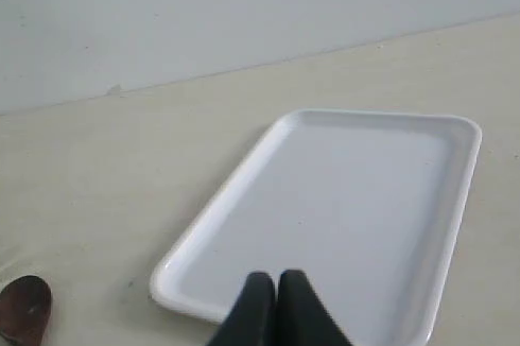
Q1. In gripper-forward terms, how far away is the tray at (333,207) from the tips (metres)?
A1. roughly 0.279 m

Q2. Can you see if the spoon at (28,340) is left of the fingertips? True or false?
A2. true

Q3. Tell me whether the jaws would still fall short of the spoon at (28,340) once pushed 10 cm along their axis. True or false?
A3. true

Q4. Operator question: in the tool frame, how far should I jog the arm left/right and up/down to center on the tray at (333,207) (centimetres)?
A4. right 4.7 cm / down 10.3 cm

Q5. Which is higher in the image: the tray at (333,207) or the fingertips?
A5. the tray at (333,207)

